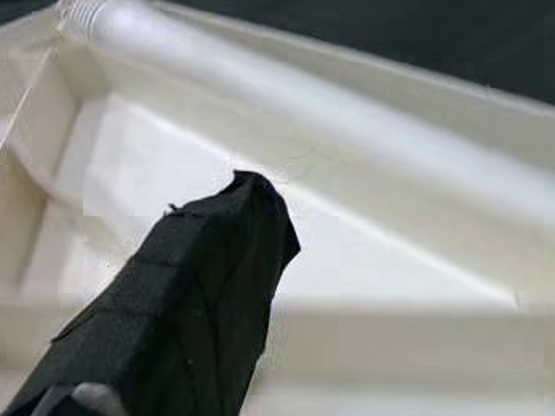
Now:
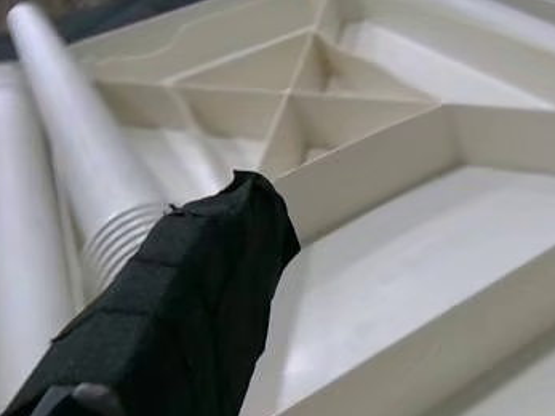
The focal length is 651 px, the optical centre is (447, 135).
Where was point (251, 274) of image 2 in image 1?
on the gripper
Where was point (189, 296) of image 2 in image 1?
on the gripper
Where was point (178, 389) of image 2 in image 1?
on the gripper
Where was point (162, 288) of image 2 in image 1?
on the gripper
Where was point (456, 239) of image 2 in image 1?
out of view
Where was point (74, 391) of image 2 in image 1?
on the gripper
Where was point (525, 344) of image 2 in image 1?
out of view
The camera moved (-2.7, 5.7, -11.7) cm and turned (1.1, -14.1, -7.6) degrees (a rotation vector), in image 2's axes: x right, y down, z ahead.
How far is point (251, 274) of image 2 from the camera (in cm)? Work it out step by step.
Match in image 1: it moves with the camera, so can't triangulate
Estimated depth ≈ 8.8 cm
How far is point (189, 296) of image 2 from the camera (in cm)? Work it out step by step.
Match in image 1: it moves with the camera, so can't triangulate
Estimated depth ≈ 6.9 cm
